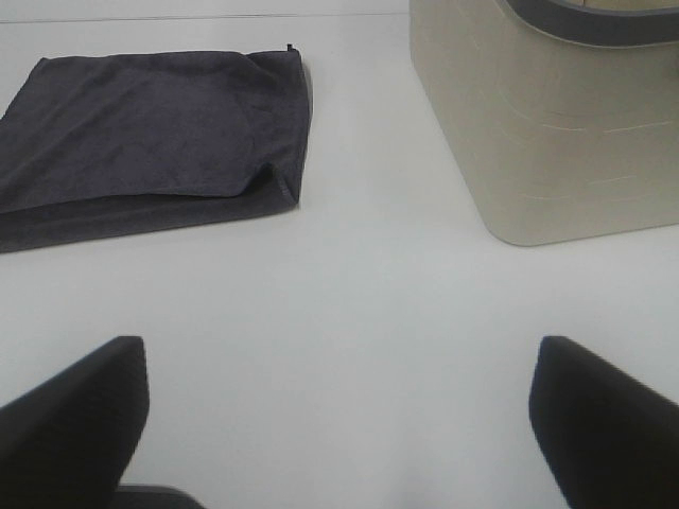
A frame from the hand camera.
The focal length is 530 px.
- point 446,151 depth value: 20 in.
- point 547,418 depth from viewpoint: 4 in.
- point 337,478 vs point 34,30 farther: Point 34,30.
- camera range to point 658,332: 15 in.
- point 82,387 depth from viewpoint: 4 in.
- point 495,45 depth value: 13 in.
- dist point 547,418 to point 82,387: 4 in.
